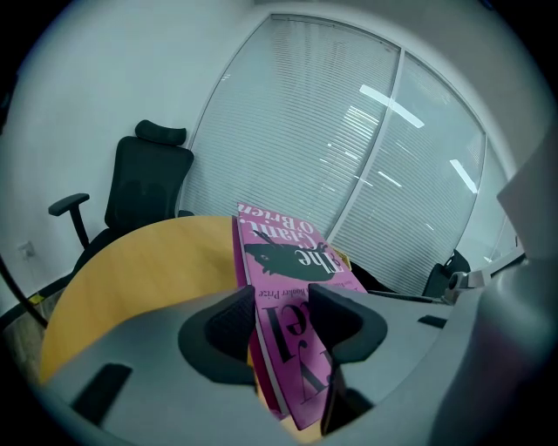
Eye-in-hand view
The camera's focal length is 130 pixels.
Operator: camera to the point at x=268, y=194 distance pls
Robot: 72.0 centimetres
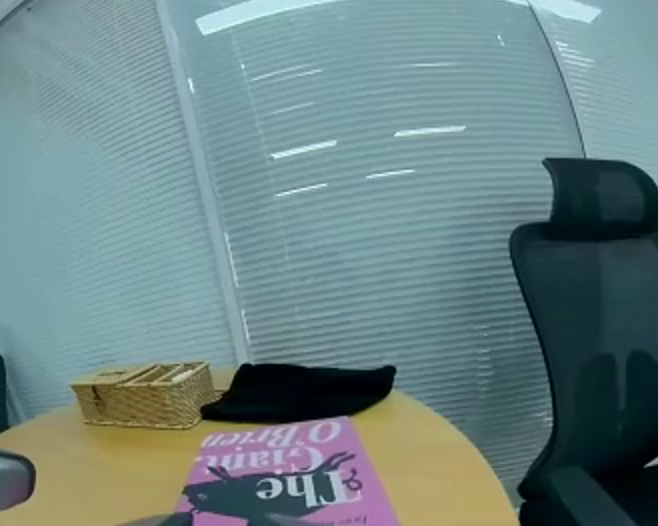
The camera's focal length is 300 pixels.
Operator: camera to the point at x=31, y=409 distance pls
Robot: 69.6 centimetres
